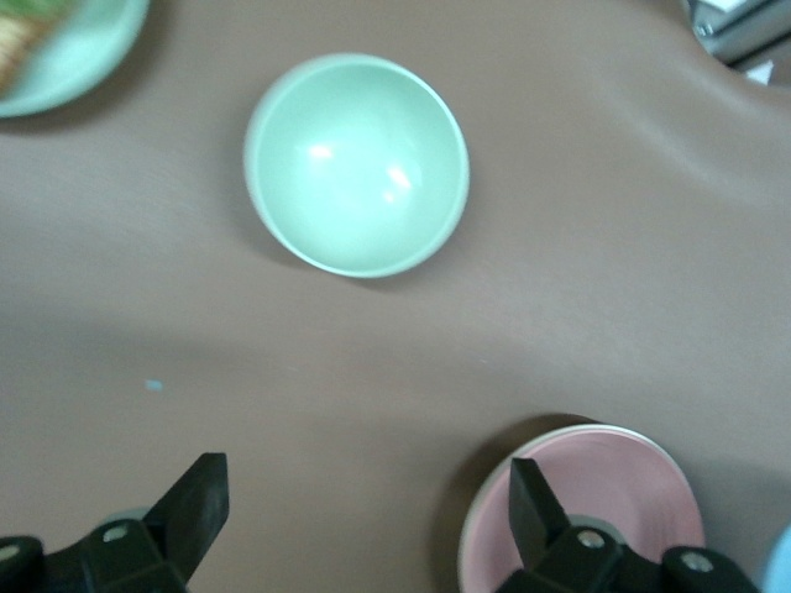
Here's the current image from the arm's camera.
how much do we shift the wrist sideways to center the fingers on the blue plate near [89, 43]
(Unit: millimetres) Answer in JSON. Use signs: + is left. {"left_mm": 191}
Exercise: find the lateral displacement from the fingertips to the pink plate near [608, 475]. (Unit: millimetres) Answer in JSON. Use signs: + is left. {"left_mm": -176}
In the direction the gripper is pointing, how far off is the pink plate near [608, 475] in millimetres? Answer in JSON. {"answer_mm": 206}
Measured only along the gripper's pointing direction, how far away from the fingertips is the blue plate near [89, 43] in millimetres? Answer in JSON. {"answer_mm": 163}
